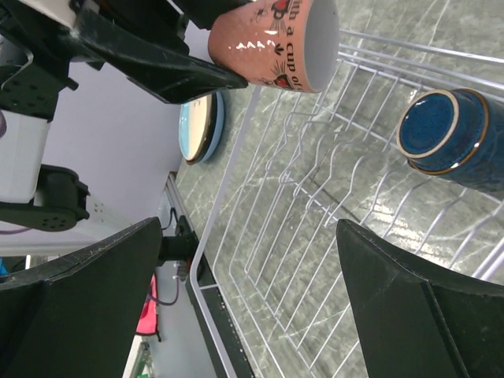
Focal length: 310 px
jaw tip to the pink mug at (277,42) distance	12.5 centimetres
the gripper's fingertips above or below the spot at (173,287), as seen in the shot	above
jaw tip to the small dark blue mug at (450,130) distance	14.9 centimetres
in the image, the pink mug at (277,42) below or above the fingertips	above
